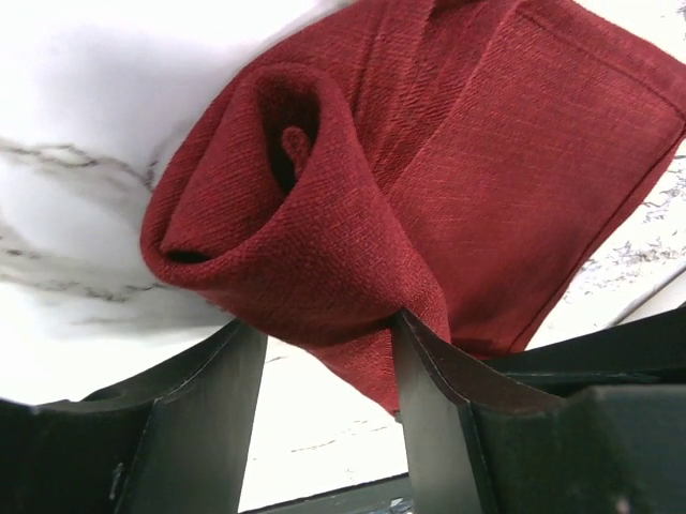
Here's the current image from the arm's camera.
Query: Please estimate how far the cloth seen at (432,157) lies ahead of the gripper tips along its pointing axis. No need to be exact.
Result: That'd be 3cm.
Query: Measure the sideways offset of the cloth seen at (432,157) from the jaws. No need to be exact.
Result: 3cm to the right or so.
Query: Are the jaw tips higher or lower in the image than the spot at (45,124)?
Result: In the image, the jaw tips appear lower than the spot at (45,124).
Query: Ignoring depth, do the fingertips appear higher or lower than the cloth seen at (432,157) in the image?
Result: In the image, the fingertips appear lower than the cloth seen at (432,157).
